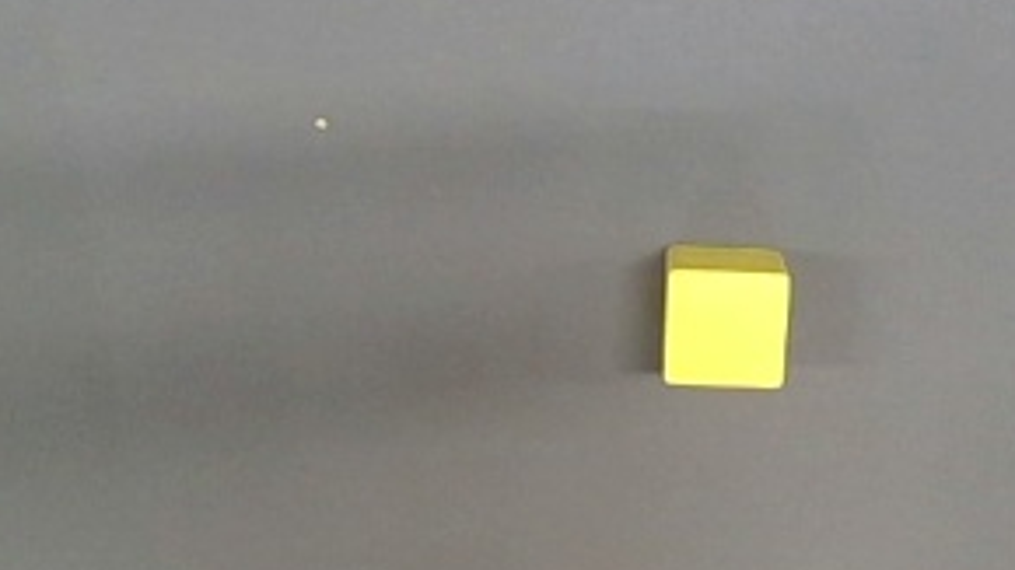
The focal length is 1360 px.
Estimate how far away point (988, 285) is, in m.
0.592
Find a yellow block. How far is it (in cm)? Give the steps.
Position in the image: (722, 291)
Edge pixels: (728, 250), (728, 386)
Size in pixels = 386 - 250 = 136 px
Real size ≈ 5.6 cm
Distance from the camera = focal length × real size / size in pixels = 1360 × 5.6 / 136 = 56.0 cm
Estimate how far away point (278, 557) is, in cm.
62.1
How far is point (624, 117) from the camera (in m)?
0.581
